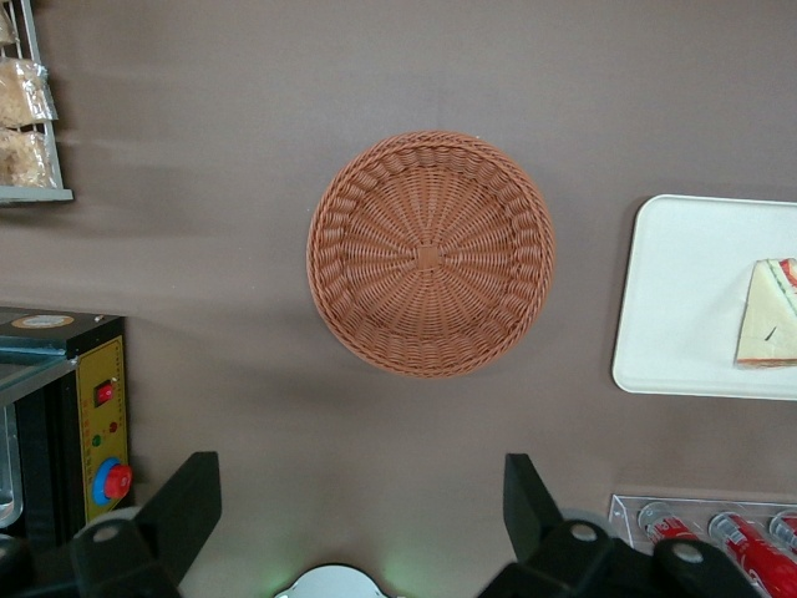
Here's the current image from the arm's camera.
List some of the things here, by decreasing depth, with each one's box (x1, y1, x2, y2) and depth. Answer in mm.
red soda can: [638, 501, 699, 544], 686 mm
red soda can: [709, 512, 797, 598], 658 mm
white rectangular tray: [613, 196, 797, 400], 630 mm
round wicker basket: [308, 131, 554, 377], 615 mm
black yellow machine: [0, 308, 132, 551], 547 mm

